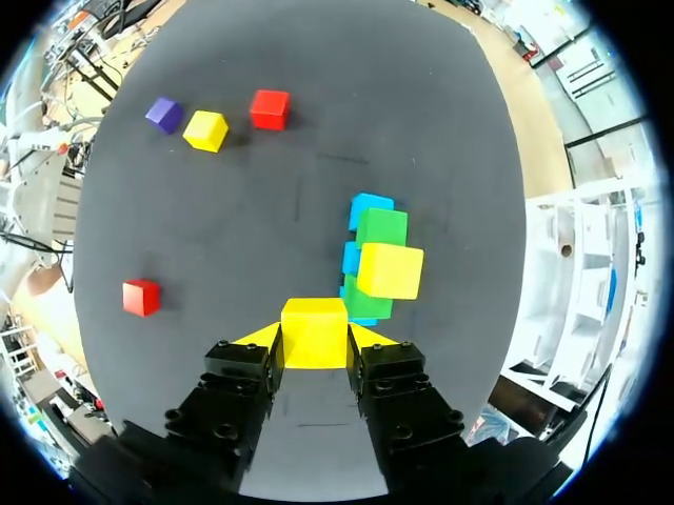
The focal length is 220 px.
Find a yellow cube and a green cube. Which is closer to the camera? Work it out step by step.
Yellow cube: pixel (390, 270), depth ≈ 11.7 cm
Green cube: pixel (380, 225), depth ≈ 14.8 cm
Depths: 11.7 < 14.8
Closer to the camera: yellow cube
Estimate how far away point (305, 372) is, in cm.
20.1
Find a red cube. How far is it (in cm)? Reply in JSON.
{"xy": [270, 107], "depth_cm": 17.0}
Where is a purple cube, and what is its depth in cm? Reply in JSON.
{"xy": [164, 113], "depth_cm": 15.6}
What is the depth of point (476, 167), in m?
0.225
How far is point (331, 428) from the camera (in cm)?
20.4
